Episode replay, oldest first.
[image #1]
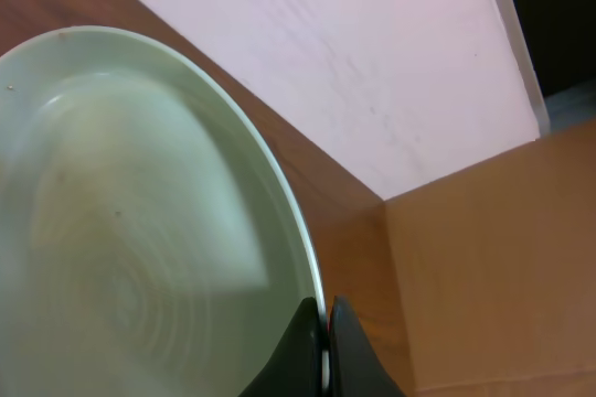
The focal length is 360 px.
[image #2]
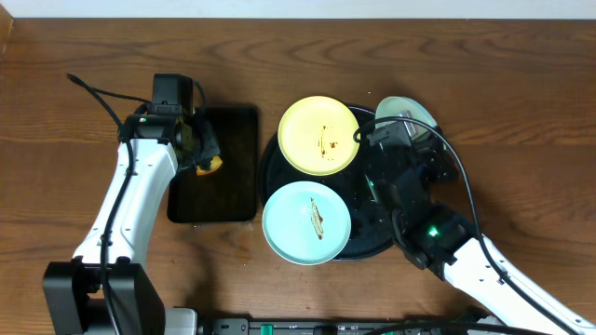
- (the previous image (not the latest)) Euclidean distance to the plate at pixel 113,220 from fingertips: 8.6 centimetres.
